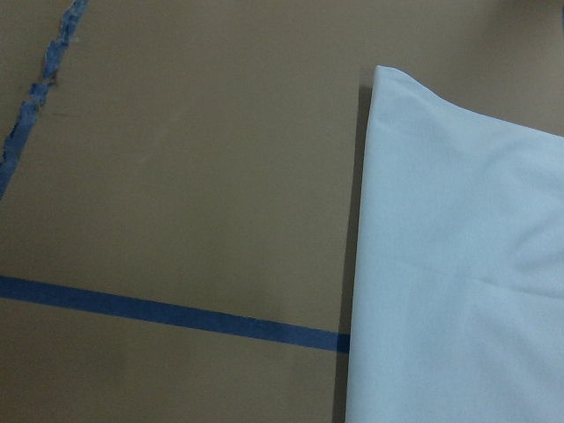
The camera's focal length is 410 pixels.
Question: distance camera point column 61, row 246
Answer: Approximately 20.8 cm.

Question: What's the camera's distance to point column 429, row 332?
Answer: Approximately 23.6 cm.

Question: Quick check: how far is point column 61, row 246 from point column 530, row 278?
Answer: Approximately 28.3 cm.

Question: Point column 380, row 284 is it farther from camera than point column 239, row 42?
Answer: No.

